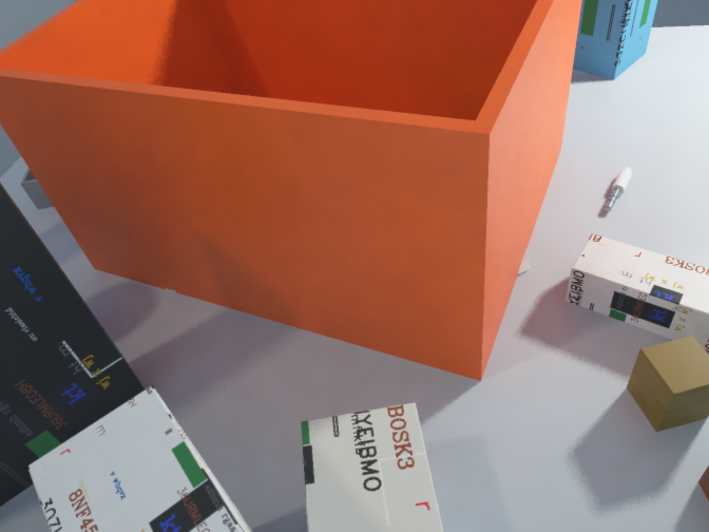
the block at (675,382) camera distance - 377 mm.
camera range to the plug at (618,187) - 563 mm.
point (365,61) z-depth - 636 mm.
